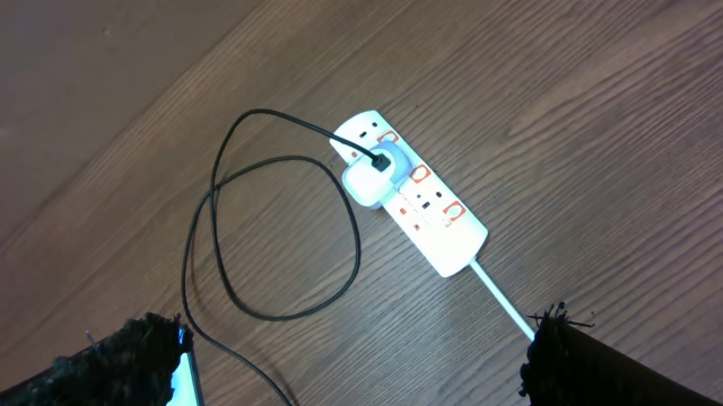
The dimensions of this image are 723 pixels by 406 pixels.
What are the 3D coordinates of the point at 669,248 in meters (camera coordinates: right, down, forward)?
(0.288, 0.044, 0.336)

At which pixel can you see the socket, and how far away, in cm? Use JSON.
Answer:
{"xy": [435, 214], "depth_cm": 37.7}

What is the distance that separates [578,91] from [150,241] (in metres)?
0.563

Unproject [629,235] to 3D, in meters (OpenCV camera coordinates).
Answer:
(0.259, 0.032, 0.347)

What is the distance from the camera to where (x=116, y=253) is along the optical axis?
1.711 ft

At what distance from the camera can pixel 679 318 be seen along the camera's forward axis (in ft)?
1.066

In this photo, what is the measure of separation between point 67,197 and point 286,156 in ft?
1.257

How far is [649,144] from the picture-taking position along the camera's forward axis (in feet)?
1.169

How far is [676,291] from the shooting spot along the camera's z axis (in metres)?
0.329

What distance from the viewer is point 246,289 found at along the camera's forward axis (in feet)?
1.481

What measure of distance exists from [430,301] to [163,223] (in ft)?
1.231

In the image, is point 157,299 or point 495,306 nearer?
point 495,306

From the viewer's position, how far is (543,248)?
14.42 inches

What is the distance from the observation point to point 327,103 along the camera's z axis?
468 millimetres

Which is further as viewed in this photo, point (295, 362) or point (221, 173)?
point (221, 173)

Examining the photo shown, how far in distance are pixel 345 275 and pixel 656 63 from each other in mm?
392

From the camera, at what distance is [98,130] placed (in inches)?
21.30
